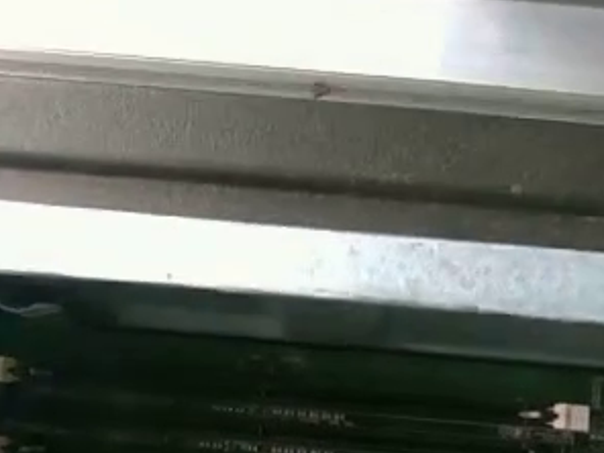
Can you see whether the spot at pixel (407, 419) or the spot at pixel (490, 60) is farther from the camera?
Answer: The spot at pixel (490, 60) is further.
What depth does the camera see the spot at pixel (478, 435) at?
Answer: 211 mm from the camera.
Camera-to-spot at pixel (517, 341) range?
Answer: Approximately 192 mm.
How far does the camera sit from the spot at pixel (139, 315)?
Answer: Estimated at 218 mm.
what's the real distance the spot at pixel (478, 435) to the spot at pixel (517, 341)
Answer: It's about 34 mm.
How far would I have to move to get from the spot at pixel (407, 419) to the spot at pixel (11, 323) in a straight line?
Answer: Close to 111 mm.
So how far is the spot at pixel (268, 443) from the spot at pixel (139, 315)?
Answer: Roughly 49 mm.
Find the depth of the spot at pixel (268, 443).
Answer: That's 214 mm.
